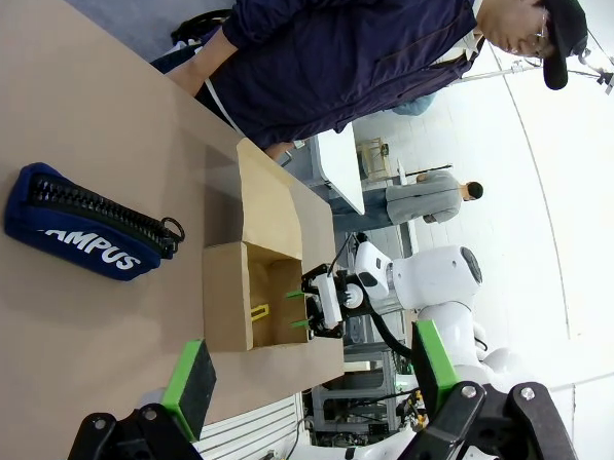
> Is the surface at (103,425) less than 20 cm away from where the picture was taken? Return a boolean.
true
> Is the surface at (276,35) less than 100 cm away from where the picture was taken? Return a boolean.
true
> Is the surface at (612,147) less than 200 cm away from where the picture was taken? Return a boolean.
false
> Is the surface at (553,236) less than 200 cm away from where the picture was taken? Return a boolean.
false
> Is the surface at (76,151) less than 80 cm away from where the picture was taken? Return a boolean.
true
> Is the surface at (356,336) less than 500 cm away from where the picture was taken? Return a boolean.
true
